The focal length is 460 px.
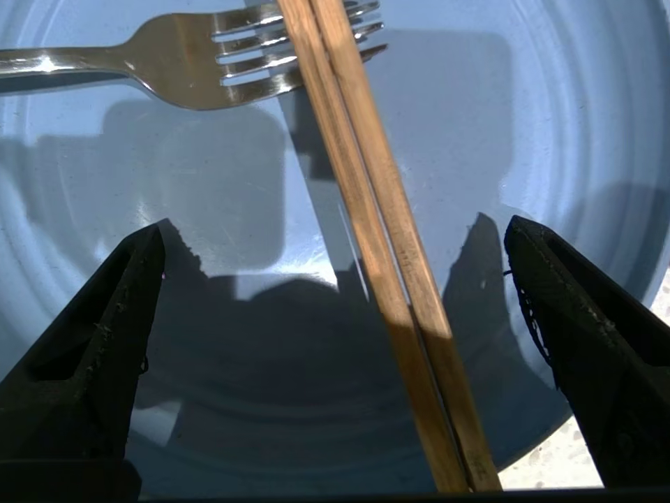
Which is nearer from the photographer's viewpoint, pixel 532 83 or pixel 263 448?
pixel 263 448

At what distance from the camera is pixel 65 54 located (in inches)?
4.61

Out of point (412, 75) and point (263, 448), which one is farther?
point (412, 75)

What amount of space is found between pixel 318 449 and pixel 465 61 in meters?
0.113

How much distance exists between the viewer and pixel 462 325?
4.28 inches

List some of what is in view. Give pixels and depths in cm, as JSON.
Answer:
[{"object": "long-handled silver metal fork", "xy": [166, 63], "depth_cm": 12.5}, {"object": "large round light-blue shallow plate", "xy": [69, 210], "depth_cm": 12.7}]

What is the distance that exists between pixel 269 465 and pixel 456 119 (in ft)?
0.343

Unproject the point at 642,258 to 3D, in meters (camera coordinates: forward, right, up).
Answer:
(0.123, 0.080, -0.002)

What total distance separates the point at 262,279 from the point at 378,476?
60mm

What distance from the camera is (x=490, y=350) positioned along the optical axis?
10.8cm

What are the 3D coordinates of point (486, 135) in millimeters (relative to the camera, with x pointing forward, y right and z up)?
(135, 44, 34)

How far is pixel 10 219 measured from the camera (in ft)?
0.397

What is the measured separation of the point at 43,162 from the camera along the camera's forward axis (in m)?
0.125

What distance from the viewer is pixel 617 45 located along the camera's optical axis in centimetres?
13.0

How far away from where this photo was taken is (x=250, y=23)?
0.126m

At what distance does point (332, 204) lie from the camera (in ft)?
0.442
